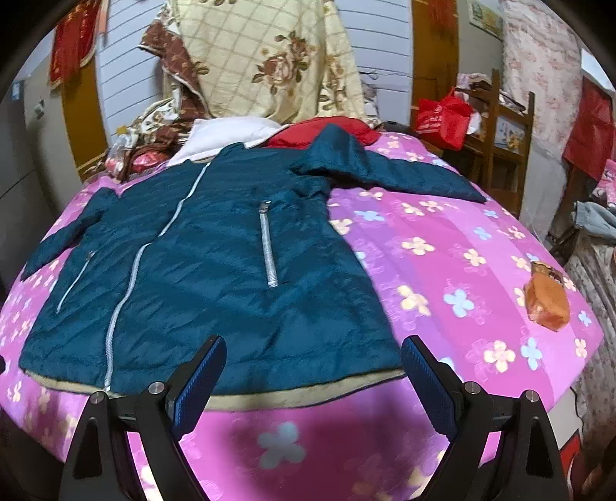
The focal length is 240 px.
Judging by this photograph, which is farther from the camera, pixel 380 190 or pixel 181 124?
pixel 181 124

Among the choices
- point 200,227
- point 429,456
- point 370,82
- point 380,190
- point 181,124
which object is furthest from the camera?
point 370,82

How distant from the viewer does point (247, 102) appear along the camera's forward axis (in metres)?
0.864

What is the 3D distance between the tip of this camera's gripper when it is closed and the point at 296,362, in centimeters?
6.0

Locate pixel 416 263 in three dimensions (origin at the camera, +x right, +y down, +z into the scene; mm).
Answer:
(139, -12, 288)

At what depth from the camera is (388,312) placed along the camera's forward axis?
0.778ft

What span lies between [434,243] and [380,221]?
95 mm

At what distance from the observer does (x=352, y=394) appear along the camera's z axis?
17.5cm

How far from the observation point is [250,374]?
6.75 inches

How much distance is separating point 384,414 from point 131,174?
118.1cm

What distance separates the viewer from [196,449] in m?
0.140

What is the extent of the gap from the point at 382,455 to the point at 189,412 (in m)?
0.151

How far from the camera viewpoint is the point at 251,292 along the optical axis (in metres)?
0.223

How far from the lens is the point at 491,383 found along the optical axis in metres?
0.164

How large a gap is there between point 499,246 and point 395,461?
371 mm

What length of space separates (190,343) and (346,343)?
0.134 m

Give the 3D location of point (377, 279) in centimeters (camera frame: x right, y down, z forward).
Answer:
(7.9, 0.8, 27.0)

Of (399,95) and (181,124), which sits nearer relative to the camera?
(181,124)

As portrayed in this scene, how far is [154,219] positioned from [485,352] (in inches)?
20.59

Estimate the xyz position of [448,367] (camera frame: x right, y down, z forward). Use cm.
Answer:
(5.4, 3.7, 7.6)

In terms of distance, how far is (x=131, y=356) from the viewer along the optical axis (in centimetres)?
16.7

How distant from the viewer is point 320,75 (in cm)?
80.0

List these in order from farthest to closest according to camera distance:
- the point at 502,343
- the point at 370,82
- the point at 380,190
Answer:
the point at 370,82, the point at 380,190, the point at 502,343

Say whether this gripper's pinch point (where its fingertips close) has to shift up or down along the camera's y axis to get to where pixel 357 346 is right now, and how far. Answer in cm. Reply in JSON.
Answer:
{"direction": "down", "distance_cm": 2.3}

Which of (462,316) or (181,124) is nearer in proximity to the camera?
(462,316)

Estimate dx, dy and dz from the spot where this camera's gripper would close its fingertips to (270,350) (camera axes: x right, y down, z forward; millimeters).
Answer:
(-33, 26, 53)

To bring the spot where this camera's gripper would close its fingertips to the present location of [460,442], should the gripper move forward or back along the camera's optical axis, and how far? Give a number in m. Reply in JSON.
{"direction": "back", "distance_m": 0.087}
